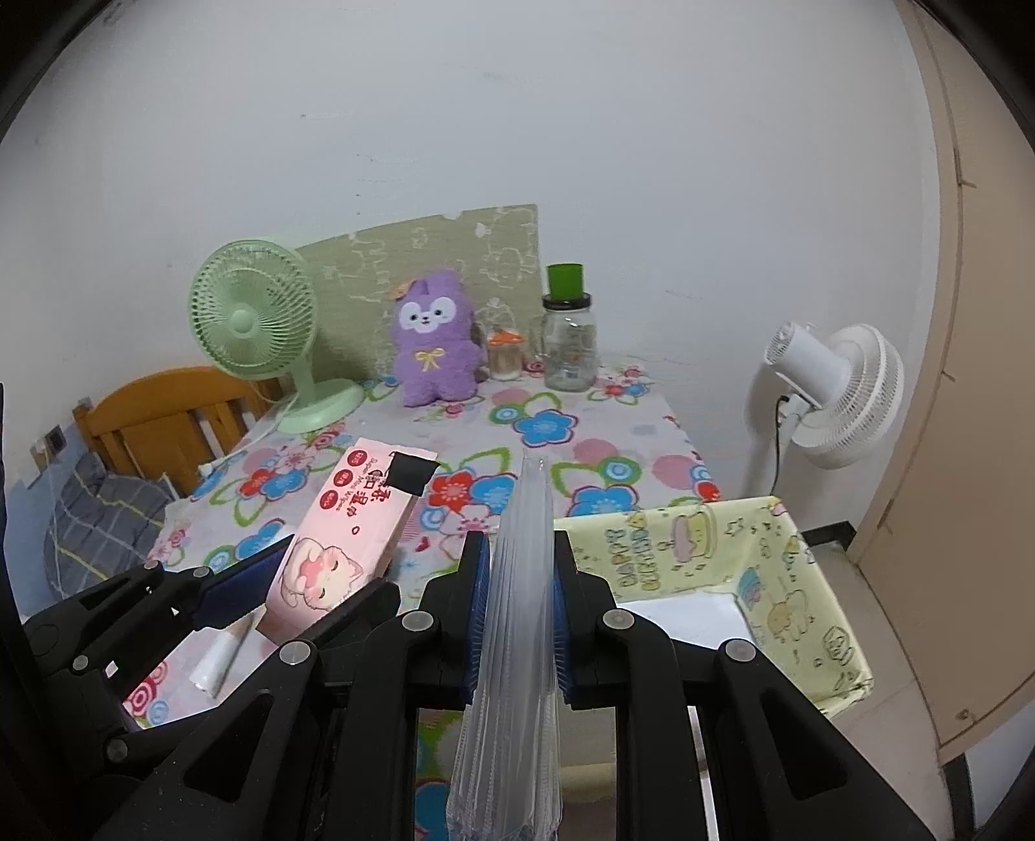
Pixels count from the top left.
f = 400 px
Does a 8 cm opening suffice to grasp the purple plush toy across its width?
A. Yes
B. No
B
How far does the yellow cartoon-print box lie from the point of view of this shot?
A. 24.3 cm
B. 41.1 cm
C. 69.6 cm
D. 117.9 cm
A
